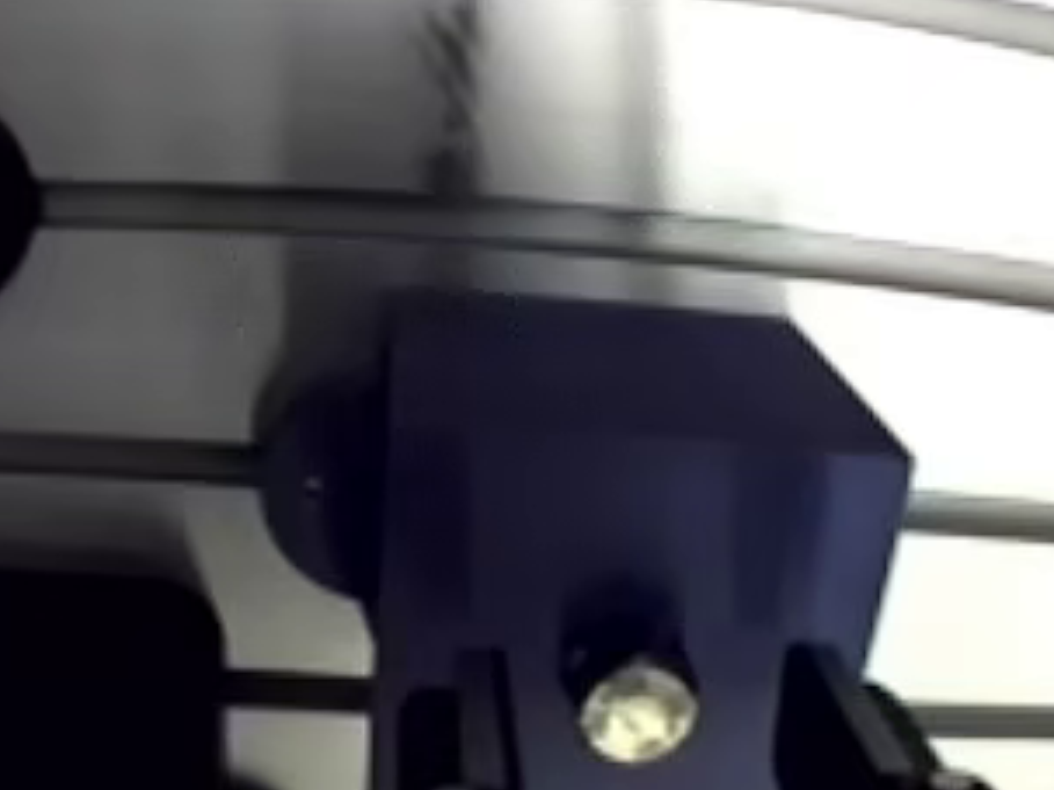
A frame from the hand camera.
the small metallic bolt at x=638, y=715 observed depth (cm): 19
